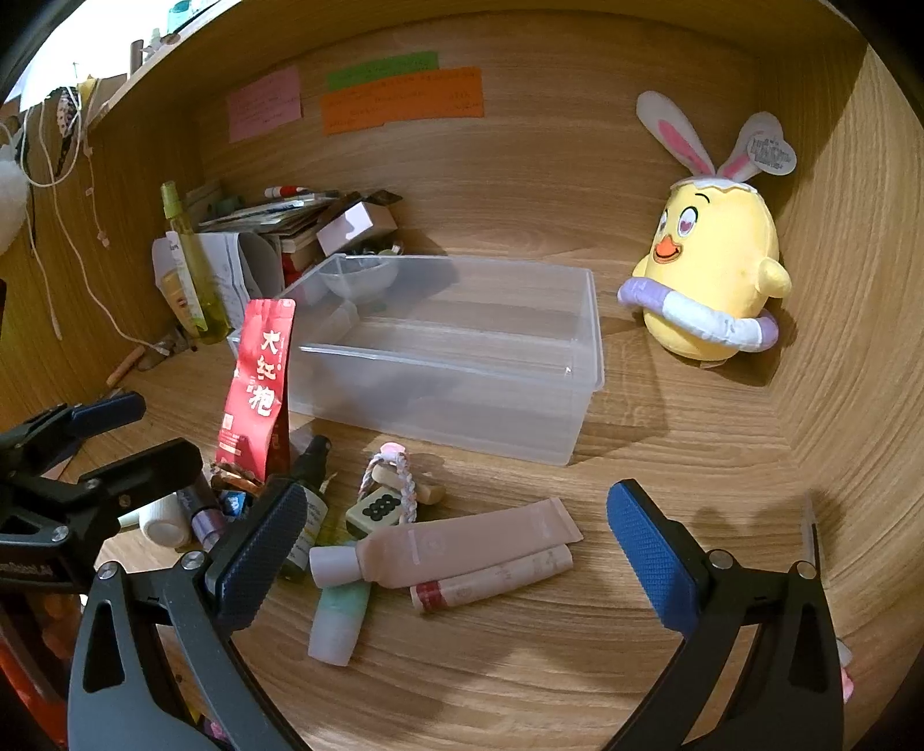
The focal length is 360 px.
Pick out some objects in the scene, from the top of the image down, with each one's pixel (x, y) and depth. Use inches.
orange sticky note: [453, 92], 11.7 in
white small box: [363, 220], 14.0 in
yellow plush toy: [707, 277], 8.7 in
beige cylindrical tube: [172, 290], 13.6 in
yellow spray bottle: [207, 320], 14.4 in
clear plastic bin: [499, 357], 12.4 in
red tea packet: [253, 434], 8.3 in
black dropper bottle: [309, 471], 7.8 in
beige cylindrical tube: [383, 474], 8.0 in
keychain with braided strap: [385, 506], 7.4 in
pink squeeze tube: [405, 555], 6.4 in
beige cylindrical tube: [431, 596], 6.0 in
green tube: [339, 617], 5.6 in

